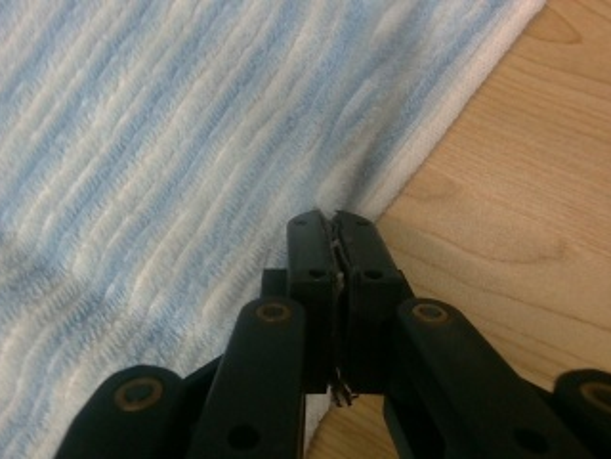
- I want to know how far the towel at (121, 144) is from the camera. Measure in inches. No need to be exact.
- I'd estimate 5in.
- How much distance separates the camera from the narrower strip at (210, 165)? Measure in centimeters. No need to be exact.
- It's roughly 12cm from the lens.
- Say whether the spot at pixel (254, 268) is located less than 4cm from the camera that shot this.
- nope
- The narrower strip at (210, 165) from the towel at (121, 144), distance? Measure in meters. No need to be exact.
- That's roughly 0.03m.
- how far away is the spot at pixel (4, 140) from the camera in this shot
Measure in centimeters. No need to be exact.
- 12cm or so.
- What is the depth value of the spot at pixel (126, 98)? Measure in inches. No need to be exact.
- Close to 5in.
